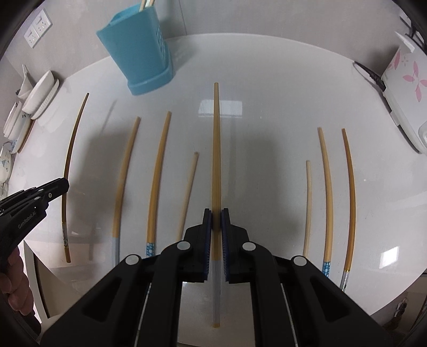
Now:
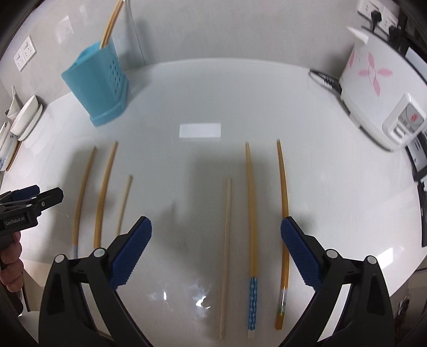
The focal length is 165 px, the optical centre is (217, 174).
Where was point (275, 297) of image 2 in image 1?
[339, 279]
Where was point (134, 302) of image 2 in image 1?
[201, 301]
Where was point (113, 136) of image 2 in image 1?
[163, 106]
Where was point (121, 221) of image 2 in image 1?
[187, 207]
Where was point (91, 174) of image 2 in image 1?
[136, 150]
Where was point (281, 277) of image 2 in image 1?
[346, 261]
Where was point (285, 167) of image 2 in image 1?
[350, 156]
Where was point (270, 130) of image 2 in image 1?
[334, 117]
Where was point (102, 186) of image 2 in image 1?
[153, 164]
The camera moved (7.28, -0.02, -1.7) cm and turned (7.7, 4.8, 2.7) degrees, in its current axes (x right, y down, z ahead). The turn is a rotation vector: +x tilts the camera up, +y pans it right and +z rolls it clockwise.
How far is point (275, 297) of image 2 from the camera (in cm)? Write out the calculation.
Same point in image 1: (339, 279)
Lens distortion: too large to triangulate
Estimated depth ≈ 12.8 cm
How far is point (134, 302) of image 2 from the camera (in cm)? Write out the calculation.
Same point in image 1: (201, 301)
Lens distortion: too large to triangulate
Estimated depth ≈ 12.4 cm
